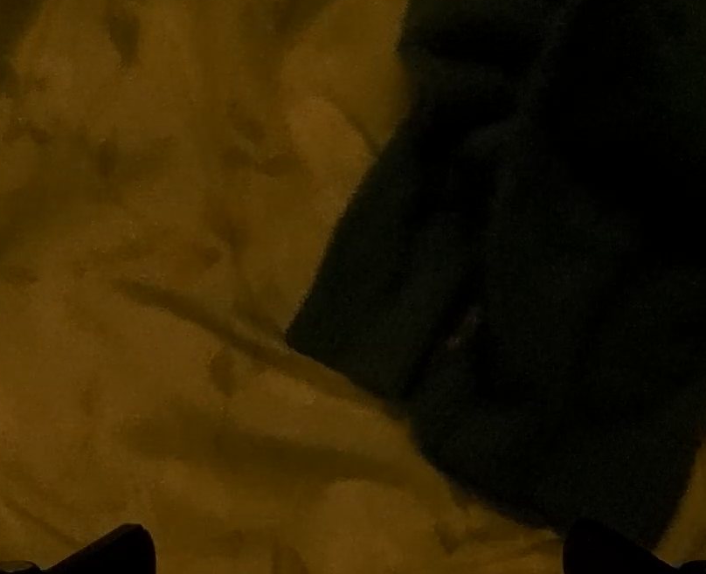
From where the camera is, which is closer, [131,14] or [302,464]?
[302,464]

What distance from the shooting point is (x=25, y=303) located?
305 millimetres

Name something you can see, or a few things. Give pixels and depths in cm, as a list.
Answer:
- dark green garment (556, 197): 22.3 cm
- pale leaf-print bedsheet (73, 213): 31.4 cm

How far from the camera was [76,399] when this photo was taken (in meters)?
0.283

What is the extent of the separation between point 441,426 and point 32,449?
191 mm

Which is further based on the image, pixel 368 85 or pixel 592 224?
pixel 368 85

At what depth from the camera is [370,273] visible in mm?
282

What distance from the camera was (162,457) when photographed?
268 mm

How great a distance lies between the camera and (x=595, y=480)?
0.243 metres

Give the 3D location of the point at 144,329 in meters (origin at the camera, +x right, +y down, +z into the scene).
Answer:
(-0.095, 0.018, 0.288)

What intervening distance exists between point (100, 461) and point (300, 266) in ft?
0.413

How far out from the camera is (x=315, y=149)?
313mm

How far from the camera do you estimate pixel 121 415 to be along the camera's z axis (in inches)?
10.89

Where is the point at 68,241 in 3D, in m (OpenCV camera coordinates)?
(-0.144, -0.026, 0.312)

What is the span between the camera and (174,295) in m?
0.291

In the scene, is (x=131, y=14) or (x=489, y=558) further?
(x=131, y=14)

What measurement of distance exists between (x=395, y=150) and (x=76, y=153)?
163mm
